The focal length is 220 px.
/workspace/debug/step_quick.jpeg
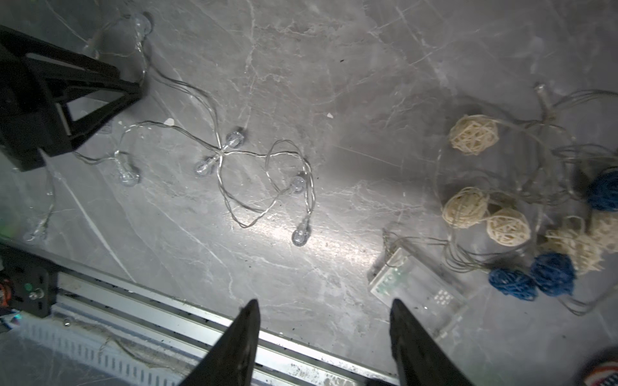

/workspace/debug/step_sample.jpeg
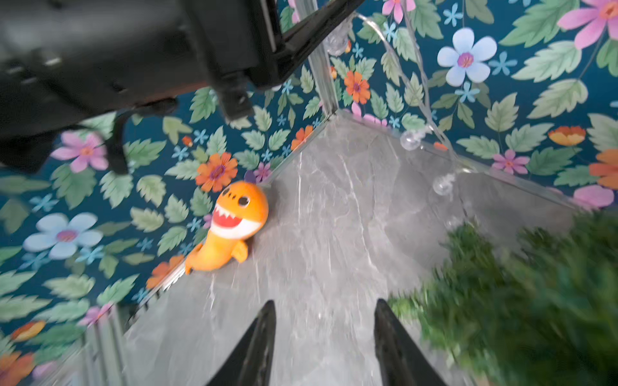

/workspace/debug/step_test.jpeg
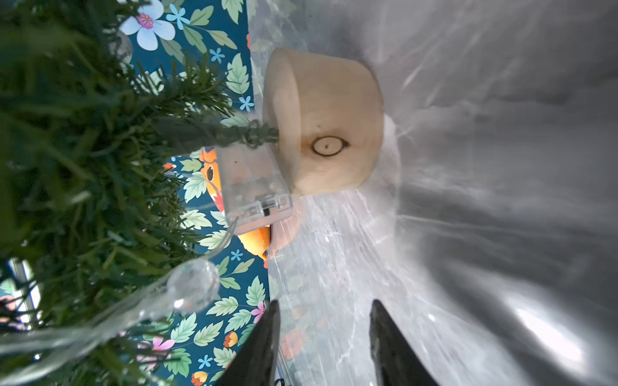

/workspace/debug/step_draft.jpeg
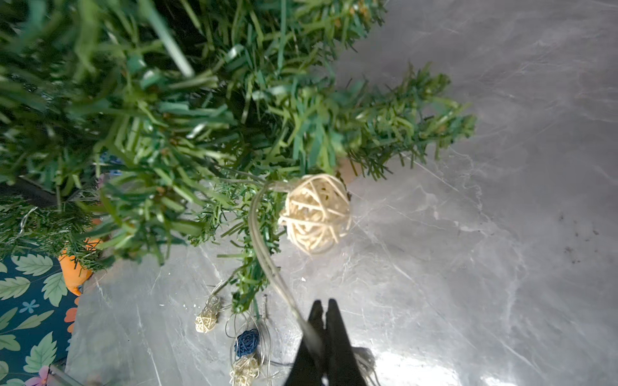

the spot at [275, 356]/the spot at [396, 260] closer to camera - The spot at [396, 260]
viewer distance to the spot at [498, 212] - 20.2 cm
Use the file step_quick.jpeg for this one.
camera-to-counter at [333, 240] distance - 22.2 cm
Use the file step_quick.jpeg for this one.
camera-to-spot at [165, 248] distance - 25.7 cm
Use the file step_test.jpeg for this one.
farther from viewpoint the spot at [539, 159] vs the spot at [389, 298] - The spot at [389, 298]
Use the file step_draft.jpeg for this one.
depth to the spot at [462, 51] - 24.3 cm
